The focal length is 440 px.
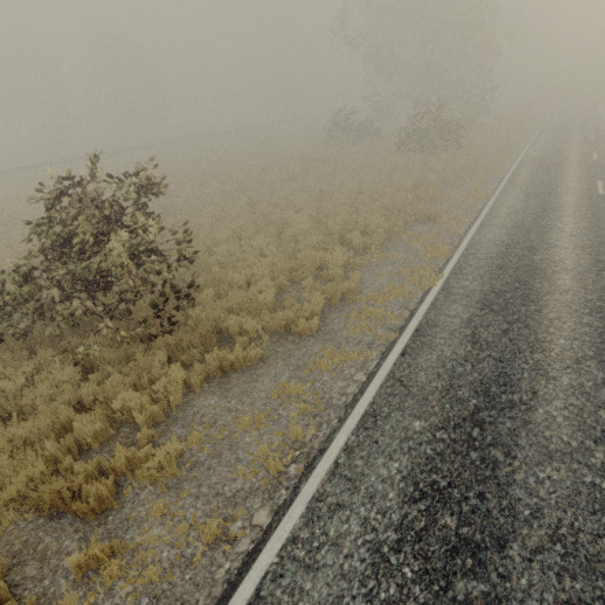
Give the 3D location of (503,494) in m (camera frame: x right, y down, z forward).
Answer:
(2.28, 2.17, 4.87)

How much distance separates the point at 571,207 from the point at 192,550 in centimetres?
1490

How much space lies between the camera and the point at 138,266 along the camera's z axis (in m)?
9.75

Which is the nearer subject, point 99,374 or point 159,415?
point 159,415

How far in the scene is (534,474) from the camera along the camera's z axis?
5040mm

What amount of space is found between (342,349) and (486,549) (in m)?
4.44

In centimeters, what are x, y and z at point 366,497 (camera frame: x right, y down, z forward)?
(76, 228, 516)

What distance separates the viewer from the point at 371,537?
4698 millimetres

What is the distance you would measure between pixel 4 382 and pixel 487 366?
8154 millimetres

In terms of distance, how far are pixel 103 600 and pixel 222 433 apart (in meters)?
2.38

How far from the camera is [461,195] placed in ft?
58.1

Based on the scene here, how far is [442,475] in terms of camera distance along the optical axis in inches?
207

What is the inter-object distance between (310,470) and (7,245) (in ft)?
51.4

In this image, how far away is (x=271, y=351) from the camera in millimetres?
8685

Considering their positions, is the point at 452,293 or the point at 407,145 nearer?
the point at 452,293

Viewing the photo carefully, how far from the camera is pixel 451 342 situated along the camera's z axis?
781 centimetres

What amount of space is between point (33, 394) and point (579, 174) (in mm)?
20782

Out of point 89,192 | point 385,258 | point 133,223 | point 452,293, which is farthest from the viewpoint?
point 385,258

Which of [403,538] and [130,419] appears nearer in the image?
[403,538]

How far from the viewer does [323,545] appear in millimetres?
4723

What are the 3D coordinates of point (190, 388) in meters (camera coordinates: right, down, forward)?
(-1.94, 1.50, 7.93)

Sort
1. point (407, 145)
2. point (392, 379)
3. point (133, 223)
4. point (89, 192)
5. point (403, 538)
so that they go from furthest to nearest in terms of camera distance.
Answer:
point (407, 145) → point (133, 223) → point (89, 192) → point (392, 379) → point (403, 538)
